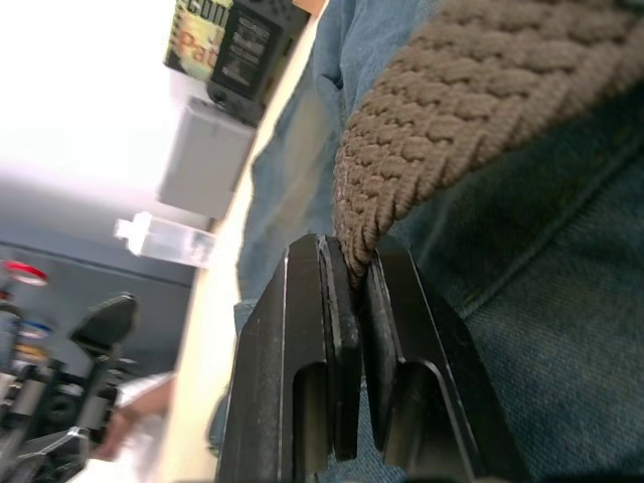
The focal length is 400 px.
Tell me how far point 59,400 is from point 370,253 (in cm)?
26.0

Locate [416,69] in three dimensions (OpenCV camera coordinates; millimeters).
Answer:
(16, -29, 67)

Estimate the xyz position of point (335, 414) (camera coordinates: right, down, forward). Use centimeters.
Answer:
(0.2, 2.8, 6.2)

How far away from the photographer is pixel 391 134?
68mm

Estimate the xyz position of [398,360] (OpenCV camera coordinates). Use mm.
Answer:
(11, 18, 57)

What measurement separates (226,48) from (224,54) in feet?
0.035

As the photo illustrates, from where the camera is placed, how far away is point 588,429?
0.073m

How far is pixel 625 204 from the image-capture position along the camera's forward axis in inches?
3.06

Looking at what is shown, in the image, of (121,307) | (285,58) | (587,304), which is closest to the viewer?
(587,304)

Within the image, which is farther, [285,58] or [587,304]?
[285,58]

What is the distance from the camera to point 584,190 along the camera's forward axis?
0.275ft

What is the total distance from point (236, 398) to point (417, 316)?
30 mm

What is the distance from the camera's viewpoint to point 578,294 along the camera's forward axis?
8.1cm

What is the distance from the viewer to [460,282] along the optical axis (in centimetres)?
10.6

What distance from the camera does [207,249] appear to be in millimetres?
736

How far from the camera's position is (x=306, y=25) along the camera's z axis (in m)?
0.537

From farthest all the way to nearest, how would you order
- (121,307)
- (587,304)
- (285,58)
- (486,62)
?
(285,58) > (121,307) > (587,304) > (486,62)

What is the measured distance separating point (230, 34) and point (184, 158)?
8.40 inches

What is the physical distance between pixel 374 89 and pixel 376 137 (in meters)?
0.011

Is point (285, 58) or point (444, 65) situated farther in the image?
point (285, 58)

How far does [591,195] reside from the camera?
8.3cm

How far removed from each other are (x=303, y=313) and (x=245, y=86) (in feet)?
2.062

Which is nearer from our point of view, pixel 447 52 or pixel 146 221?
pixel 447 52
